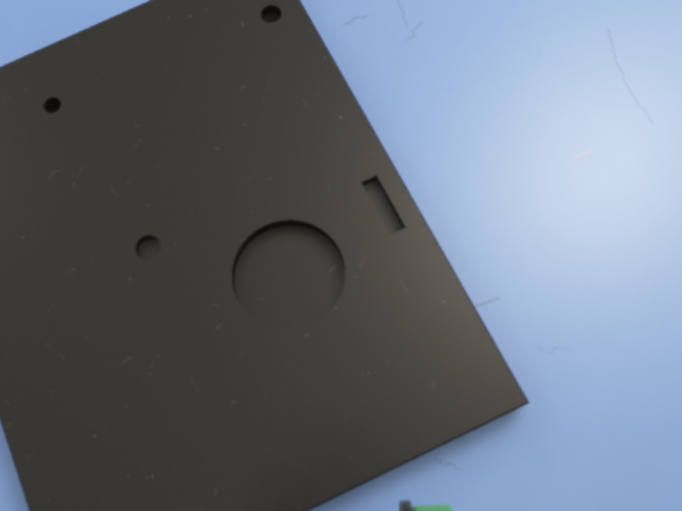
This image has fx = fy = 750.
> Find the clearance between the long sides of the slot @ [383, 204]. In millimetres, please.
5
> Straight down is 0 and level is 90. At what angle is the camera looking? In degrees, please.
18
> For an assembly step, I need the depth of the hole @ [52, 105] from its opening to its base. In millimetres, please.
4
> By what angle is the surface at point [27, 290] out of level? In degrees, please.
0
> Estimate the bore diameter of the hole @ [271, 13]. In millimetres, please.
6
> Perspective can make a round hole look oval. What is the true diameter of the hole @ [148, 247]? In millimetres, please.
7
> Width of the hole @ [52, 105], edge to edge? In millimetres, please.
5
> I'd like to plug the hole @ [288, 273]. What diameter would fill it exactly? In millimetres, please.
30
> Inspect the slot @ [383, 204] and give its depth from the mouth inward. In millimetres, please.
3
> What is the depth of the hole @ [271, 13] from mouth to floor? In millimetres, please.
4
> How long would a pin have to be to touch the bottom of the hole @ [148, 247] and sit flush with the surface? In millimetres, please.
3
